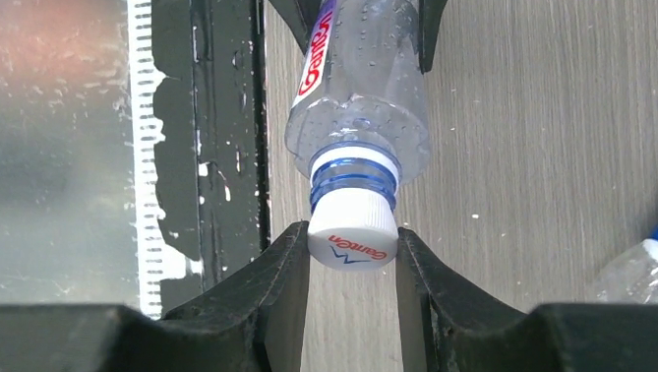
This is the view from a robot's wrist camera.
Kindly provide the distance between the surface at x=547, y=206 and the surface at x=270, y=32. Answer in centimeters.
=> About 30.0 centimeters, straight-line.
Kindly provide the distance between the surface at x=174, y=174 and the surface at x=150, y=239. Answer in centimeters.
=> About 6.9 centimeters, straight-line.
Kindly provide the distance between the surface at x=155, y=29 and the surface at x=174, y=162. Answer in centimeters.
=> About 13.3 centimeters, straight-line.
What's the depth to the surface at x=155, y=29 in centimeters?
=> Maybe 43.0 centimeters.
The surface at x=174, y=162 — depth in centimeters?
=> 42.7 centimeters or so.
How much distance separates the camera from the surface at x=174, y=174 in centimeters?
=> About 42.8 centimeters.
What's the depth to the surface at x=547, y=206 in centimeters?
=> It's about 35.9 centimeters away.
